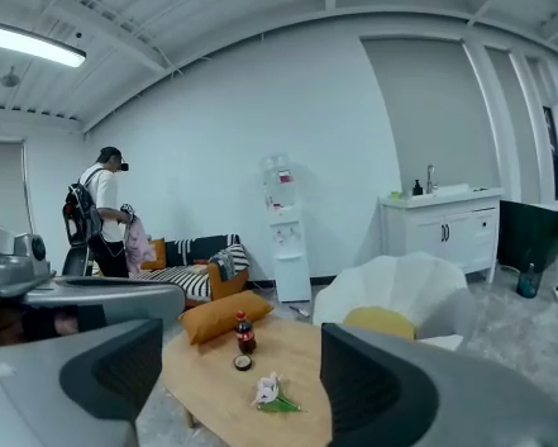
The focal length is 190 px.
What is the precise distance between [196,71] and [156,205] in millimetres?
1688

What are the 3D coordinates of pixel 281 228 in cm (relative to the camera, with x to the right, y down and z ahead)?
(2.2, 4.1, 157.6)

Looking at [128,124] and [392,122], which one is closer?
[392,122]

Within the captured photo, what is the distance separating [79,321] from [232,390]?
1.805ft

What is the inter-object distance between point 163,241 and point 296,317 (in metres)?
1.728

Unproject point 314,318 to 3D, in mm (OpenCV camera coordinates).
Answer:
(226, 561, 1084)

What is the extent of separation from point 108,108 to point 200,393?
337.0 cm

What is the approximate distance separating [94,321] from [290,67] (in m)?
2.237

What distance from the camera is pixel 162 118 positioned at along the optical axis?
6.118ft

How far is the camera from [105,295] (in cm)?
7.2

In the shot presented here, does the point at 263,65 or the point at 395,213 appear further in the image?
the point at 263,65

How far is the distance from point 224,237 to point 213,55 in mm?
2074

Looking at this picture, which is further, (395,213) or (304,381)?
(395,213)

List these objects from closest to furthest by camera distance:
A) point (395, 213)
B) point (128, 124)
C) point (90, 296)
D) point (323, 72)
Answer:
point (90, 296) → point (395, 213) → point (323, 72) → point (128, 124)

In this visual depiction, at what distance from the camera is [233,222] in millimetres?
1948

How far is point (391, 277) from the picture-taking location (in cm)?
114.7

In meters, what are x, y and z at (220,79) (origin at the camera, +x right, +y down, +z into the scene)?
(-0.556, -1.560, 1.717)

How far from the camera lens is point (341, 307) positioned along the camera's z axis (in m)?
1.113

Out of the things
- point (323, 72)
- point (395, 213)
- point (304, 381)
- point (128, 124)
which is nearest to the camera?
point (304, 381)

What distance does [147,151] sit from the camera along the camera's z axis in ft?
6.422

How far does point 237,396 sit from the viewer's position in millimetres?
395

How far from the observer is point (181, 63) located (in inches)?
63.17

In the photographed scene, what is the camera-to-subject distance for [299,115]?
170.2 centimetres
